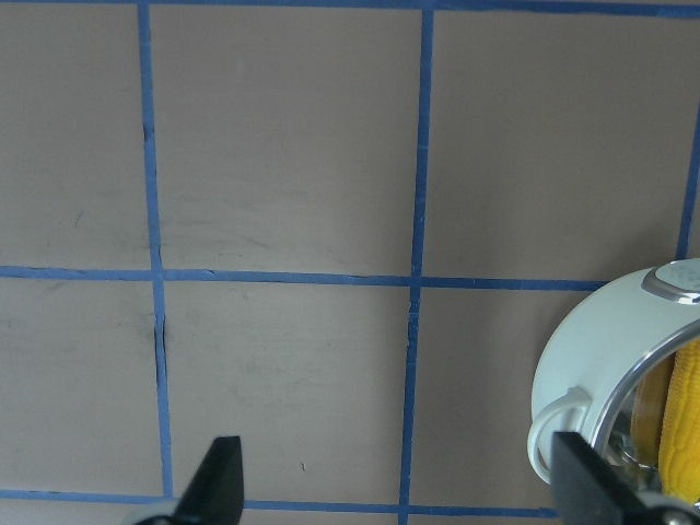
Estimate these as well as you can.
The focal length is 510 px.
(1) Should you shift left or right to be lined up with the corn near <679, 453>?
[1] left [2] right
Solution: [2]
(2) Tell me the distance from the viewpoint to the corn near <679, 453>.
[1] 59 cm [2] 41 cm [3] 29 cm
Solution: [2]
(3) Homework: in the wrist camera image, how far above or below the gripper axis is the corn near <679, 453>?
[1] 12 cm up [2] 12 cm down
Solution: [2]
